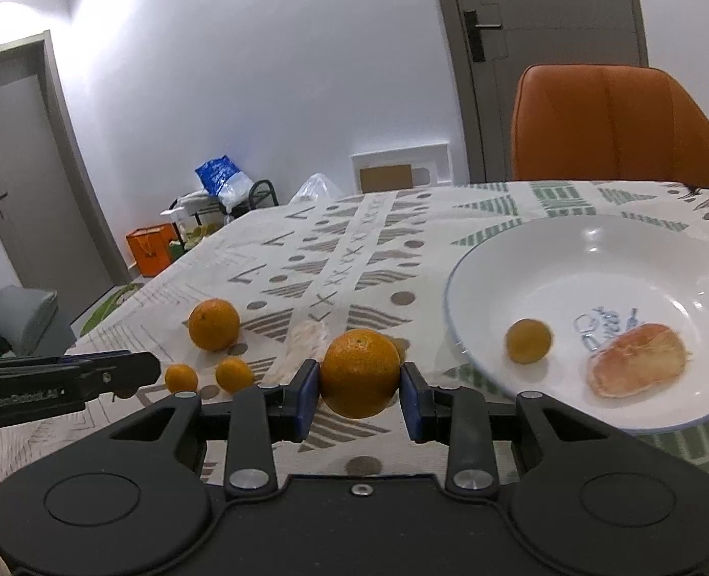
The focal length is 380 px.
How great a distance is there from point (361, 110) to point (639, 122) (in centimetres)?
130.1

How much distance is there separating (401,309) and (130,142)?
2.563 m

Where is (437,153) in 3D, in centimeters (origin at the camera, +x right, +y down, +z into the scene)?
(37.3, -60.6, 161.4)

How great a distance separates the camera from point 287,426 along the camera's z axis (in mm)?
92

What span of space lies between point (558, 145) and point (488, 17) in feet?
3.578

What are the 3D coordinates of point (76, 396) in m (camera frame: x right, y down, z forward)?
(-0.119, 0.047, 0.126)

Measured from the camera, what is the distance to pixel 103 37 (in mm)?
1691

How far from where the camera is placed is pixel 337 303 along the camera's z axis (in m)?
0.302

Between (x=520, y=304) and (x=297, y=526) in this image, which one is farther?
(x=520, y=304)

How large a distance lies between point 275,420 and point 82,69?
120.34 inches

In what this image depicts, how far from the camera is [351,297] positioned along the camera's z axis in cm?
30.2

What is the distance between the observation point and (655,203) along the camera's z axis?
330 millimetres

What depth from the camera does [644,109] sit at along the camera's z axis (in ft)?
1.759

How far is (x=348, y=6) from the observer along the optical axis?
1.360 metres

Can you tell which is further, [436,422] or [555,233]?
[555,233]

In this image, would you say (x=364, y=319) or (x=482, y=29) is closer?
(x=364, y=319)

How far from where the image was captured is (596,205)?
1.162ft

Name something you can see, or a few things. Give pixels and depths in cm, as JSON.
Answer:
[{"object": "small citrus", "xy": [529, 340], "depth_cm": 19.7}, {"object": "peeled orange-pink segment", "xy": [638, 360], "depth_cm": 16.1}]
